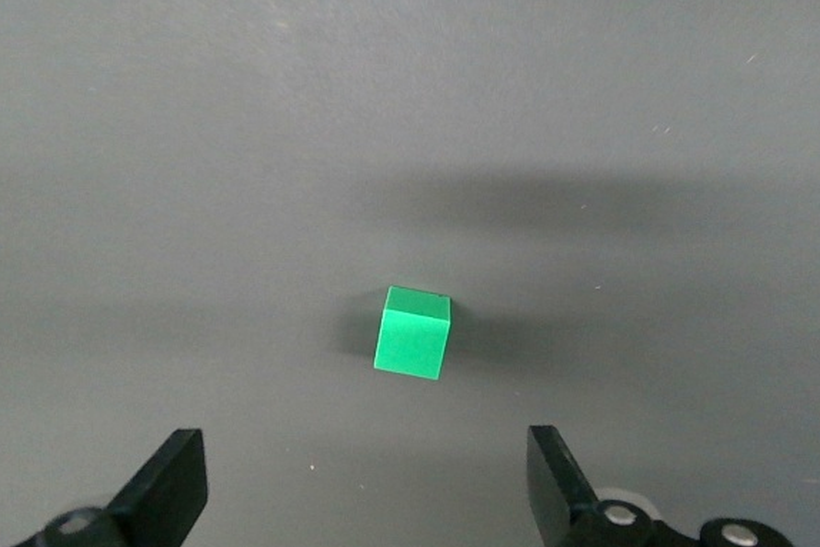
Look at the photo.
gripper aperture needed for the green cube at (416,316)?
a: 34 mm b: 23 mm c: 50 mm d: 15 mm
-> a
